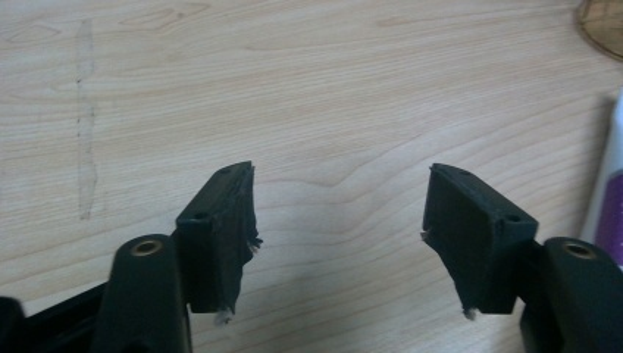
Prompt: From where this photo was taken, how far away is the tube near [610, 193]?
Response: 144 mm

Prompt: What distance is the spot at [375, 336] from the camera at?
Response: 132 mm

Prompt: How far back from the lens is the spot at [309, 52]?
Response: 206 mm

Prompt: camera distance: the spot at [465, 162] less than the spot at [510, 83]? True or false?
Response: true

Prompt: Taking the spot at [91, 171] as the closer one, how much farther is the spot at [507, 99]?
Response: 26 mm

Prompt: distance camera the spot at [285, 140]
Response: 175 mm

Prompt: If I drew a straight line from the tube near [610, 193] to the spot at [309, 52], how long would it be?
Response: 175 mm

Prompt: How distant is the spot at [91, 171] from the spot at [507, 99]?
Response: 238 mm

